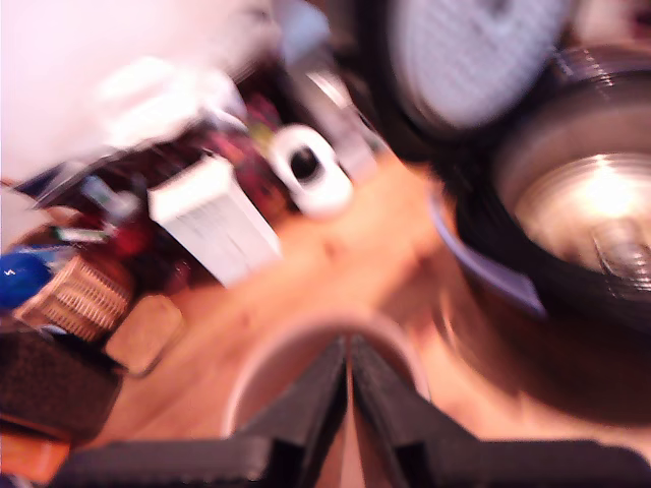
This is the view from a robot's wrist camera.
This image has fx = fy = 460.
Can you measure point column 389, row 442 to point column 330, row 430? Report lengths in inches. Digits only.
0.9
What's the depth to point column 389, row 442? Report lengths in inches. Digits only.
3.1
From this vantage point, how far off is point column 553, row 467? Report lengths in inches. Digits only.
2.1
